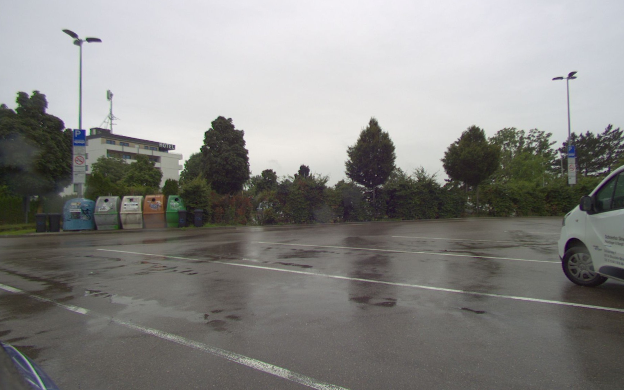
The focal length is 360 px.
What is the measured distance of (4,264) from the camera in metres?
9.12

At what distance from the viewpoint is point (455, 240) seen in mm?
12109

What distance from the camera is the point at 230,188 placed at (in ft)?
79.4

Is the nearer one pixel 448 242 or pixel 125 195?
pixel 448 242

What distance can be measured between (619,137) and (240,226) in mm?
53328

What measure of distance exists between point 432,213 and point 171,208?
1589cm

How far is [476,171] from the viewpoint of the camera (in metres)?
23.7

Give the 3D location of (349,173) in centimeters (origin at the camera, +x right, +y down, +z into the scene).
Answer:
(247, -133, 2308)

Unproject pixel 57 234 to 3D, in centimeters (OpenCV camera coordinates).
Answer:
(-1221, 185, 1755)

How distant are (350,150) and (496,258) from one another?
16.5 meters

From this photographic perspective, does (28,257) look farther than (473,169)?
No

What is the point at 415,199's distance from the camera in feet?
76.0

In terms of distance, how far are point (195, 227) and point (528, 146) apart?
5750cm

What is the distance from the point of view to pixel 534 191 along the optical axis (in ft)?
83.7

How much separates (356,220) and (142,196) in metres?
12.9

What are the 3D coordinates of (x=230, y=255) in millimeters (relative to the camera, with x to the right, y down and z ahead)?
(-5327, 3854, 23797)

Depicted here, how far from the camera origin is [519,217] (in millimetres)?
24820

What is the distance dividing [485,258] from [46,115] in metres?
24.6

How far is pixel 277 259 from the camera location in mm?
21324

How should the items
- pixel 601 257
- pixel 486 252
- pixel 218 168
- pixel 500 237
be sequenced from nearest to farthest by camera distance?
pixel 601 257
pixel 486 252
pixel 500 237
pixel 218 168

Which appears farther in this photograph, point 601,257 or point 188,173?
point 188,173

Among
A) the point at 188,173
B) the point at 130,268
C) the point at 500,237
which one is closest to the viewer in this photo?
the point at 500,237

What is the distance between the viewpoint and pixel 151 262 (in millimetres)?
18671
